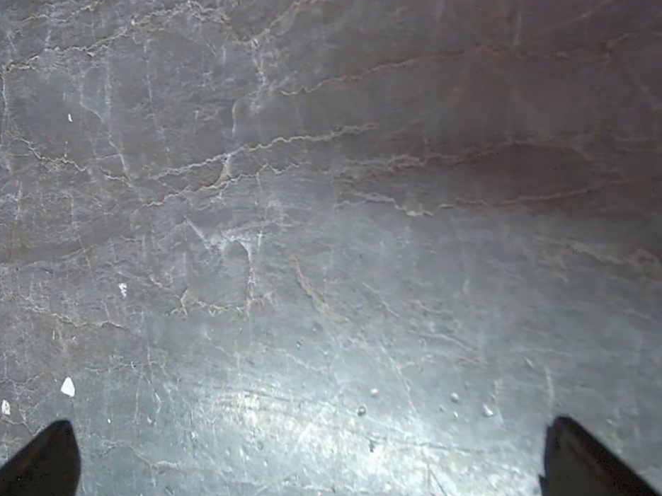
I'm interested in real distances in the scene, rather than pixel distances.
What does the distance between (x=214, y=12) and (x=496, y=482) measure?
190mm

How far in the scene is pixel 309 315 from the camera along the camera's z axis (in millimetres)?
185

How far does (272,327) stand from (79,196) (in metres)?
0.111

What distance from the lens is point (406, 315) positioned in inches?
6.80

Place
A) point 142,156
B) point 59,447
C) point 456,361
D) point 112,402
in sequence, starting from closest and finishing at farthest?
point 59,447 → point 456,361 → point 142,156 → point 112,402

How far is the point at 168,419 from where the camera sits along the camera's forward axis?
0.215 metres

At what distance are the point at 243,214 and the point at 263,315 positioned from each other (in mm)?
38

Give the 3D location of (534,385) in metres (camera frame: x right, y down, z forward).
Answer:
(0.063, 0.039, 0.162)

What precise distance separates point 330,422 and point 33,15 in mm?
223

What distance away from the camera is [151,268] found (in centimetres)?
20.8

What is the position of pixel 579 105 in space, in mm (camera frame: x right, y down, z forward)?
(75, -41, 145)

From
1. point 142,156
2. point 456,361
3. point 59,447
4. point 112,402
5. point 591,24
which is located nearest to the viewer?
point 59,447

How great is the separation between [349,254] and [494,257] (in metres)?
0.049

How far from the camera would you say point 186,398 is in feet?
0.690

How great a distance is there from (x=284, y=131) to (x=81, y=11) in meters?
0.118

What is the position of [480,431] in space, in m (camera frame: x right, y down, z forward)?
(0.048, 0.055, 0.170)

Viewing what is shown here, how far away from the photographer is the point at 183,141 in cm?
19.4

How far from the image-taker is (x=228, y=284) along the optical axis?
196 mm

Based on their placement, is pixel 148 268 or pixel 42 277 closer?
pixel 148 268

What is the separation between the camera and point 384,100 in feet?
0.538

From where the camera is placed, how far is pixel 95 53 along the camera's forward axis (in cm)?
20.4

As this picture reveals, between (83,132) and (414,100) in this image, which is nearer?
(414,100)

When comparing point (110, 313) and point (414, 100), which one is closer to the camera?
point (414, 100)
